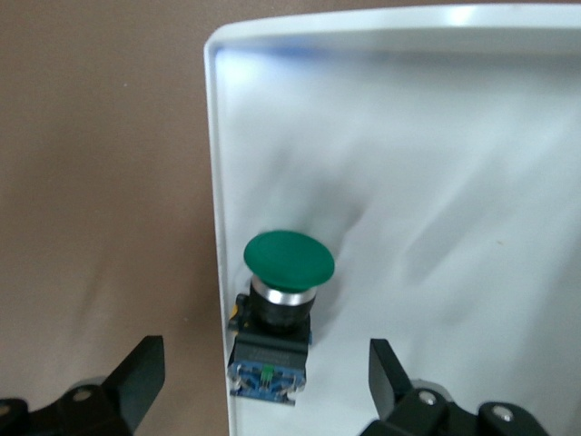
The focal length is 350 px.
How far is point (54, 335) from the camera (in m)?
0.29
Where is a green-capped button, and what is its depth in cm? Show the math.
Position in the image: (291, 262)
Edge pixels: (246, 261), (333, 261)
Apparent span = 333 - 246 = 87 px
True span ≈ 4.8 cm
Depth = focal length * true span / apparent span = 350 * 4.8 / 87 = 19.3 cm
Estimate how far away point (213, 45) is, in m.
0.18
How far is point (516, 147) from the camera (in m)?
0.19
